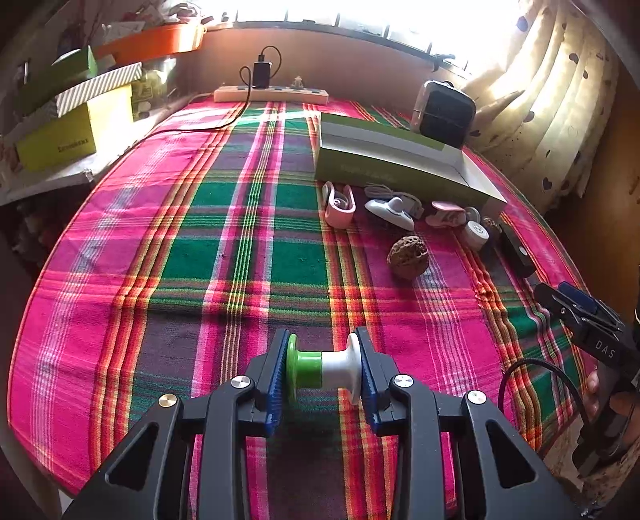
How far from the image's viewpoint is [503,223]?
27.4cm

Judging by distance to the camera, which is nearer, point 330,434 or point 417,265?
point 330,434

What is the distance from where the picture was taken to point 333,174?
0.224 m

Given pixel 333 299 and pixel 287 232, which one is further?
pixel 287 232

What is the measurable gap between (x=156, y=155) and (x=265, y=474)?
340 mm

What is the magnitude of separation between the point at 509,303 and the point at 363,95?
665 mm

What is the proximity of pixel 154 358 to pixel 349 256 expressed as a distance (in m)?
0.145

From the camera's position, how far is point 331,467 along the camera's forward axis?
0.090m

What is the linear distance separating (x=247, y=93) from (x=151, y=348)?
52.5cm

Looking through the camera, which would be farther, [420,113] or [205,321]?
[420,113]

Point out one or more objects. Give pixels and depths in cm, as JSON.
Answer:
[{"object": "charger", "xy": [262, 75], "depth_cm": 39.9}]

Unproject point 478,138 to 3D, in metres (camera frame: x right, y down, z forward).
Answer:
(0.504, -0.425, 0.580)

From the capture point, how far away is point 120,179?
20.0 centimetres

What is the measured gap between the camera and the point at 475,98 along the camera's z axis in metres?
0.495

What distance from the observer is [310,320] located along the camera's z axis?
140 millimetres

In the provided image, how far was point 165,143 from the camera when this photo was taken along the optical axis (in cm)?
25.8

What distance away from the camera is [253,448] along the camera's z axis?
9.2 centimetres

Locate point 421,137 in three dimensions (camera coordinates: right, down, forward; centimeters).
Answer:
(15.5, -20.6, 31.5)
